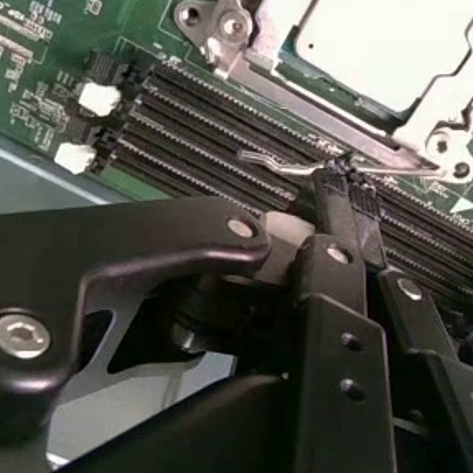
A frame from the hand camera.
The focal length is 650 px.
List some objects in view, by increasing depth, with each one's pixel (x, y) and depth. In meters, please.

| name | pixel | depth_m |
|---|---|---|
| black RAM slot | [206, 103] | 0.197 |
| black RAM slot | [231, 134] | 0.201 |
| black RAM slot | [218, 150] | 0.204 |
| black RAM slot | [135, 155] | 0.205 |
| black RAM slot | [213, 170] | 0.207 |
| black RAM slot | [439, 287] | 0.227 |

